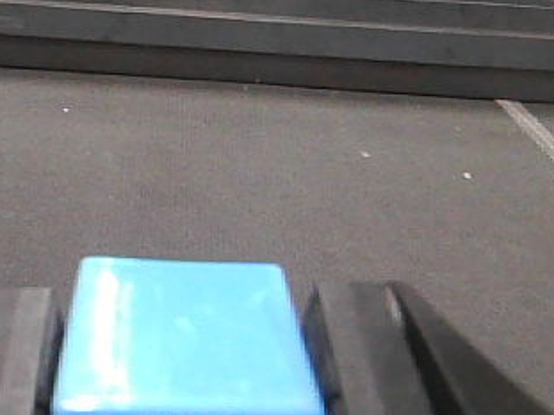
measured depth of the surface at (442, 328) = 0.11 m
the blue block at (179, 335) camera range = 0.10 m
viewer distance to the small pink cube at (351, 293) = no small pink cube visible
